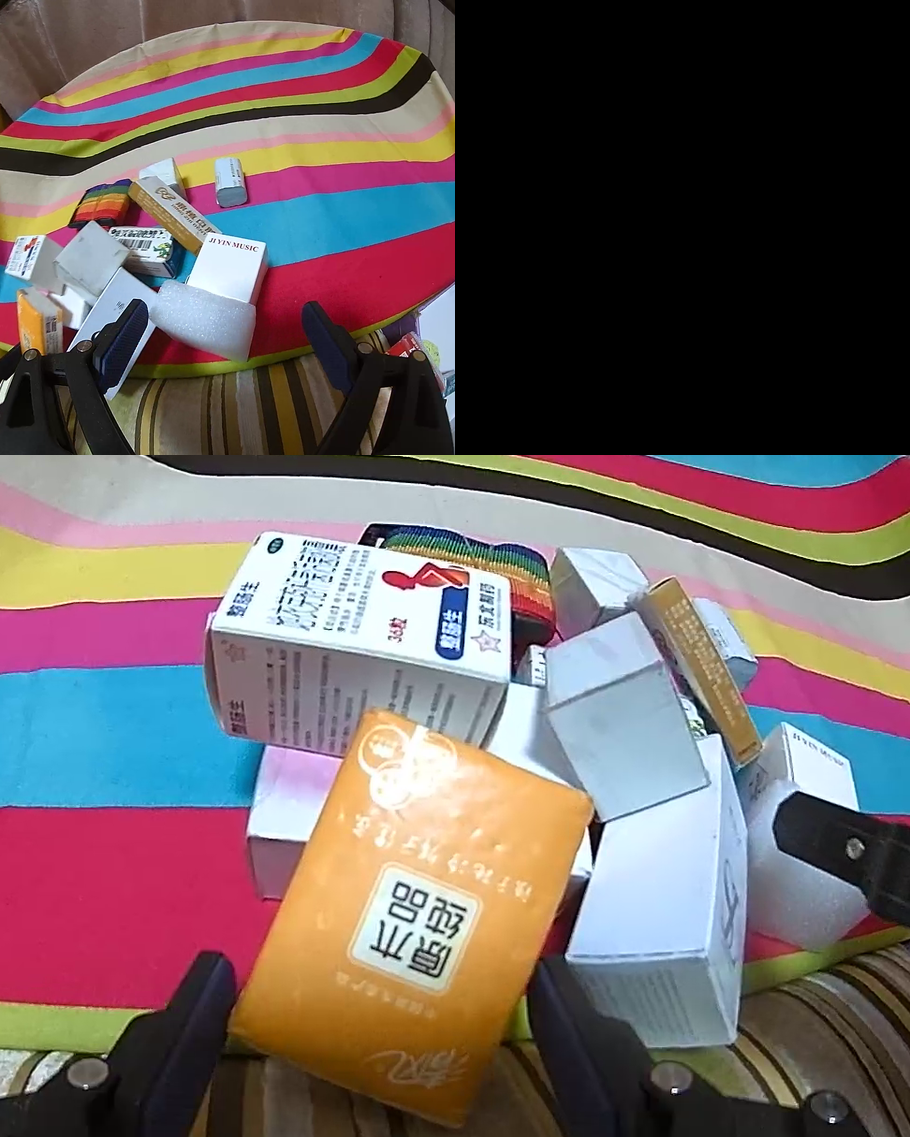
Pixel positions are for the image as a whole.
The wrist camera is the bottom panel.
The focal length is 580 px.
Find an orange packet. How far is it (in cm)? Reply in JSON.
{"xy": [423, 920], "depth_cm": 10.8}
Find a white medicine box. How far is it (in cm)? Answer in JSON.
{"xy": [365, 648], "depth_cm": 11.9}
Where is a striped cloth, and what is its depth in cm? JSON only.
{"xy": [18, 750], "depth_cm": 17.7}
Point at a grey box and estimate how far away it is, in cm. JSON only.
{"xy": [627, 723], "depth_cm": 13.7}
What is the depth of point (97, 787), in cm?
17.5
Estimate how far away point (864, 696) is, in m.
0.290
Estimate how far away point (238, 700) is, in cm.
13.6
